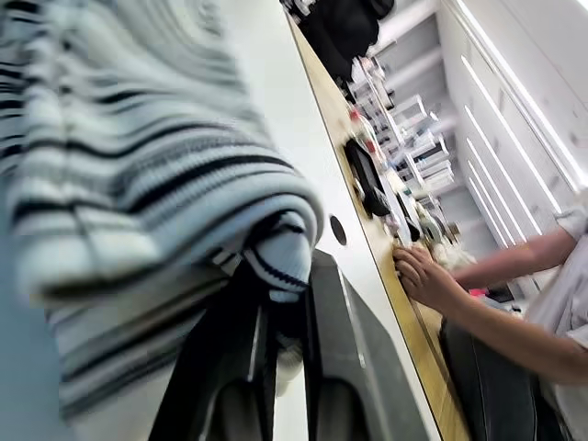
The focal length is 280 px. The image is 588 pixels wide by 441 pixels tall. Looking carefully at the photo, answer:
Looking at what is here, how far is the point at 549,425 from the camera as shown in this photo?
637 mm

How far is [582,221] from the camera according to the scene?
0.74m

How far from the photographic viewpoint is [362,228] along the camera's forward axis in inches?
19.57

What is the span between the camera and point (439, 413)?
437 mm

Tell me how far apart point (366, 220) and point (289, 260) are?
19.76 inches

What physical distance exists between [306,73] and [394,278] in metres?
0.48

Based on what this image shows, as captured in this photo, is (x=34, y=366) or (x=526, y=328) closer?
(x=34, y=366)

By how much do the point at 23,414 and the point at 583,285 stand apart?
0.95 metres

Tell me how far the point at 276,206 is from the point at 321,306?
25 millimetres

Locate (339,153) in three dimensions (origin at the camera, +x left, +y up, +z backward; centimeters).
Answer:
(-9.9, 17.3, -57.6)

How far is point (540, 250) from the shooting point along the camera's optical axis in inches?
30.59

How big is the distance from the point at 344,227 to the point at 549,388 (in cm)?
68.4

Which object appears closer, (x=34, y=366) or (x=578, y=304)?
(x=34, y=366)

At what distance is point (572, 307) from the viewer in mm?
643

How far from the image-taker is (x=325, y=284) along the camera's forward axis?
0.06 metres

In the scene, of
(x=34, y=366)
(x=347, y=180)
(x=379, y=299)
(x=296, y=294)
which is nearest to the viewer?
(x=296, y=294)

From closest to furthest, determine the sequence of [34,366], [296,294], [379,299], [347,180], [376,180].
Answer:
[296,294] < [34,366] < [379,299] < [347,180] < [376,180]

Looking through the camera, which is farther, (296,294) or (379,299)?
(379,299)

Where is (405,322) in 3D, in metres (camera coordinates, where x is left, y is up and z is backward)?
(-0.197, -0.147, -0.483)

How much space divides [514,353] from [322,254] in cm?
69.3

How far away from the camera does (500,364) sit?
0.59 m

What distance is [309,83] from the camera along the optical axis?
0.60 m

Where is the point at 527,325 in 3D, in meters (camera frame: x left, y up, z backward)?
(-0.480, -0.178, -0.565)
